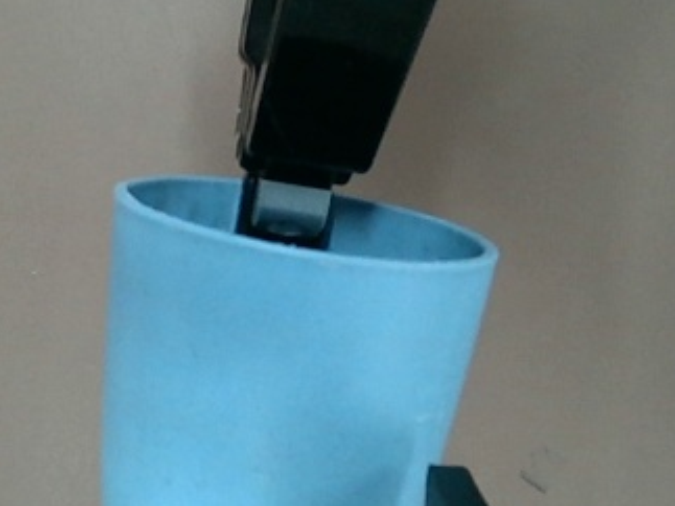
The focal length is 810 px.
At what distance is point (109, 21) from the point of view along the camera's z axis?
46.4 cm

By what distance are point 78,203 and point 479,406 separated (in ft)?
0.886

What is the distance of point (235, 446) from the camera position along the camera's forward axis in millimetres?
170

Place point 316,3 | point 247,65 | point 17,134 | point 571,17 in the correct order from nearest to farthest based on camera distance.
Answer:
point 316,3, point 247,65, point 17,134, point 571,17

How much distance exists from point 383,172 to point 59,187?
19.4 centimetres

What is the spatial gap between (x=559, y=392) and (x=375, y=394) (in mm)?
367

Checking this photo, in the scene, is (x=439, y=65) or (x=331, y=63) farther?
(x=439, y=65)

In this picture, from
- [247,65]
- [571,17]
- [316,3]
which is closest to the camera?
[316,3]

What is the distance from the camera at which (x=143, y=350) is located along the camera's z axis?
17.4 centimetres

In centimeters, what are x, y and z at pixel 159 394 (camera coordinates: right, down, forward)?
(-3.8, 3.0, 17.3)

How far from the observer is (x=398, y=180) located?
493 millimetres

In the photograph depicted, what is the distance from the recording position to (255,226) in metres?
0.197

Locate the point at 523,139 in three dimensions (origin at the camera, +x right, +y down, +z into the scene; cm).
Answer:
(11.0, -6.9, 50.0)

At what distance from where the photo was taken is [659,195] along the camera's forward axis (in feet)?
1.680

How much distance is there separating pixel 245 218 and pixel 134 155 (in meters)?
0.294

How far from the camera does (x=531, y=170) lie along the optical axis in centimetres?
50.1

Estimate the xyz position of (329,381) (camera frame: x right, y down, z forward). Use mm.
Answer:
(-2, 26, 167)

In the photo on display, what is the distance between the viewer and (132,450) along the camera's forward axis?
0.180 m

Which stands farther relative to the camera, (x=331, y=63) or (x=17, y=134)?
(x=17, y=134)

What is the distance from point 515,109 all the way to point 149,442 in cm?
37.5

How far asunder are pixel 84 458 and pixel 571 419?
0.295 m

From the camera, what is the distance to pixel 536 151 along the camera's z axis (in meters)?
0.501

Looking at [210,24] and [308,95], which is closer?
[308,95]
